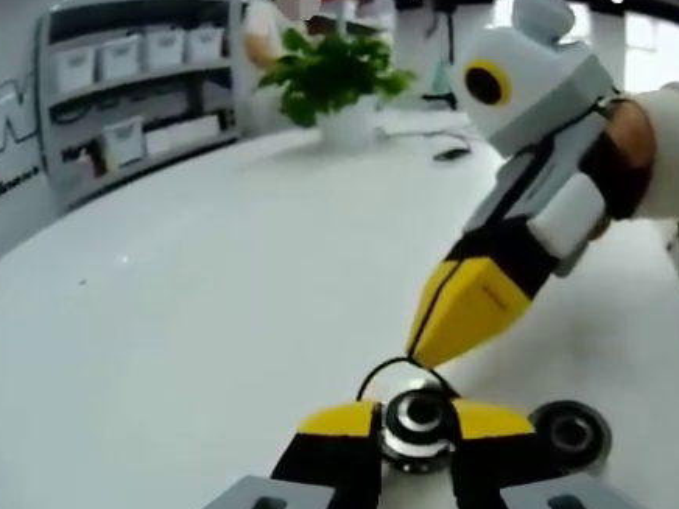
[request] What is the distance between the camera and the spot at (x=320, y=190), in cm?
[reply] 48.8 centimeters
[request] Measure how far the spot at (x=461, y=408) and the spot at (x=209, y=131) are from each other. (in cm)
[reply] 276.8 centimeters
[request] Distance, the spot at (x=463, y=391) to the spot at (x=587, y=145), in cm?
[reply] 13.3 centimeters
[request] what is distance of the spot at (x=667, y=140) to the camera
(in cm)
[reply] 10.3 centimeters
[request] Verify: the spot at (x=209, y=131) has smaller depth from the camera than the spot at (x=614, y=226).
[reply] No
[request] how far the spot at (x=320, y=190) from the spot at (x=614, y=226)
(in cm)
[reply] 40.3 centimeters
